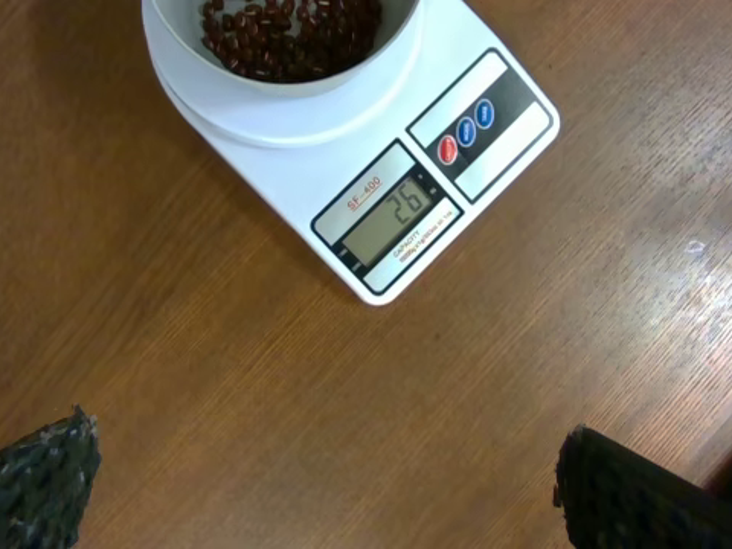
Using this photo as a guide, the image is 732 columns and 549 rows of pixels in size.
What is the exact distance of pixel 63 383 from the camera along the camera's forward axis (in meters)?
0.269

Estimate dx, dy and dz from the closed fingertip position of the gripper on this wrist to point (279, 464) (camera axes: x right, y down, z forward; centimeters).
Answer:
(-4.3, 7.5, 18.6)

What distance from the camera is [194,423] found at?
0.907 ft

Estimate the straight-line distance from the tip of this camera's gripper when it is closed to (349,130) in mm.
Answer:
182

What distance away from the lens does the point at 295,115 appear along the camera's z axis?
231mm

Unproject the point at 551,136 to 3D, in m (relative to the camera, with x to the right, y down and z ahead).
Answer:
(0.104, -0.078, 0.286)

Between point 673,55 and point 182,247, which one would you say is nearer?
point 182,247

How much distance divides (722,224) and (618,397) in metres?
0.123

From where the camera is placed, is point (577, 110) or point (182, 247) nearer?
point (182, 247)

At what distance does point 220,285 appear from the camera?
28.0 cm

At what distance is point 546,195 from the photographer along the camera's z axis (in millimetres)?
302

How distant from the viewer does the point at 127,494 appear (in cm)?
27.2

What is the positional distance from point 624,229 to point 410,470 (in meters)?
0.192

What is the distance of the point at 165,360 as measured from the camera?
10.84 inches

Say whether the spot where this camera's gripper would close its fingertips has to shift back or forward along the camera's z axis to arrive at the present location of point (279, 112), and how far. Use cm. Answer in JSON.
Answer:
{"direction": "forward", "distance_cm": 13.4}

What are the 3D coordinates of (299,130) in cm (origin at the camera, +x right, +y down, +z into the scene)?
(-3.2, -6.9, 23.5)

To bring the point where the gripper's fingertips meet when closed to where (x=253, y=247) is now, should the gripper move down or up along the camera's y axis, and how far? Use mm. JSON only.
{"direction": "up", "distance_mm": 49}

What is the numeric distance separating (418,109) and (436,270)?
0.091 metres

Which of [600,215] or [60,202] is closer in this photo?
[60,202]

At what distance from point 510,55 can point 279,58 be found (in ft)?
0.423

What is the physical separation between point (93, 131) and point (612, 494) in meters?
0.298

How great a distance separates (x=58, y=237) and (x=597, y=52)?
336 millimetres

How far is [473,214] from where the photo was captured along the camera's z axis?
28.1 cm

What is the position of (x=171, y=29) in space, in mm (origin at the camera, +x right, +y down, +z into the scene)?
(-79, -100, 196)

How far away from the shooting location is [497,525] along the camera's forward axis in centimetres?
29.5
